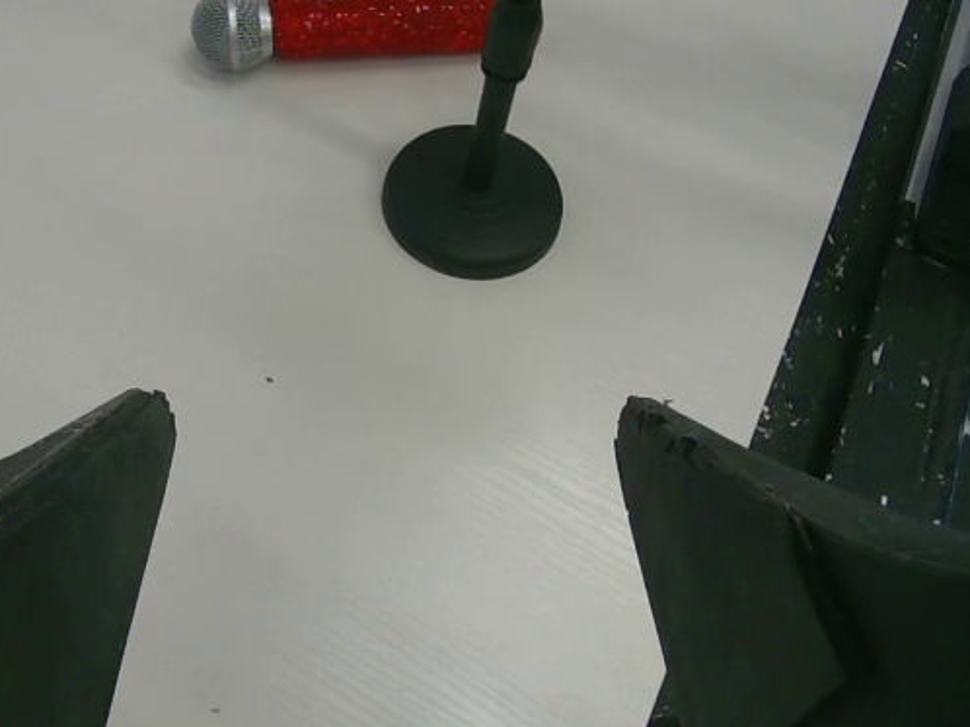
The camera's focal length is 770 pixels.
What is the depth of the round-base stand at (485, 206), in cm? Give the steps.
Actual size ≈ 10.7 cm
Edge pixels: (384, 182), (560, 224)
Size in pixels = √((560 - 384)² + (224 - 182)²) = 181 px
Depth = focal length · actual size / size in pixels = 770 · 10.7 / 181 = 45.5 cm
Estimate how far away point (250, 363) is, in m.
0.402
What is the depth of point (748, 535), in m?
0.094
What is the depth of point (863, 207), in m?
0.513
